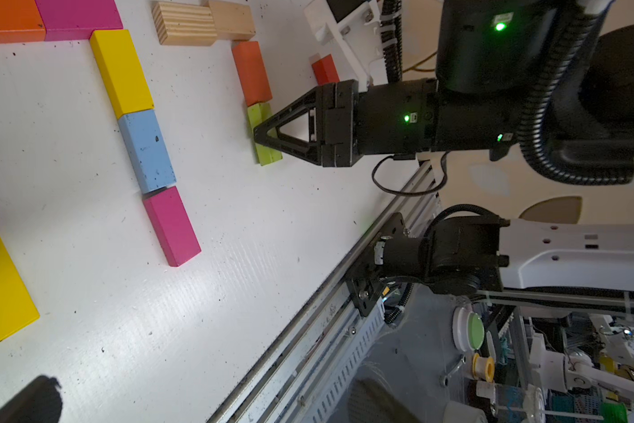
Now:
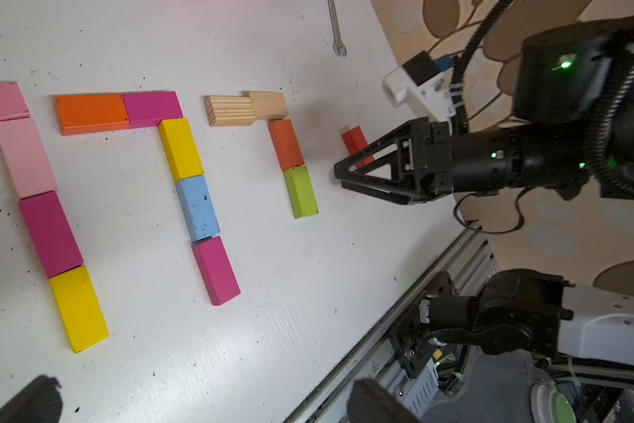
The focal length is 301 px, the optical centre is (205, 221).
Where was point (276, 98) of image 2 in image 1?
[241, 12]
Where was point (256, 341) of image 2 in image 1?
[218, 299]
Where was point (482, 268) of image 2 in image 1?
[429, 207]
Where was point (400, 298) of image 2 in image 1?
[358, 241]
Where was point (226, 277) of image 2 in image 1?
[184, 234]
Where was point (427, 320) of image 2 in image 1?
[381, 261]
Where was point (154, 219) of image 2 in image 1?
[91, 166]
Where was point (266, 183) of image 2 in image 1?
[229, 121]
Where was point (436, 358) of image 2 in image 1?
[384, 294]
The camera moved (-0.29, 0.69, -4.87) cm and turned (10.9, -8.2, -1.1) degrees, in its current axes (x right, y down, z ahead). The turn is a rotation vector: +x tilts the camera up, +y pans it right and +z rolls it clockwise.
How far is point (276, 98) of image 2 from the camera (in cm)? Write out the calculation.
In image 1: (241, 12)
Lens distortion: small, but non-square pixels can throw off triangulation
Estimated depth ≈ 39.4 cm
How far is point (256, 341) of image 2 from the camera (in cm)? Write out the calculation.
In image 1: (218, 299)
Lens distortion: small, but non-square pixels can throw off triangulation
Estimated depth ≈ 31.9 cm
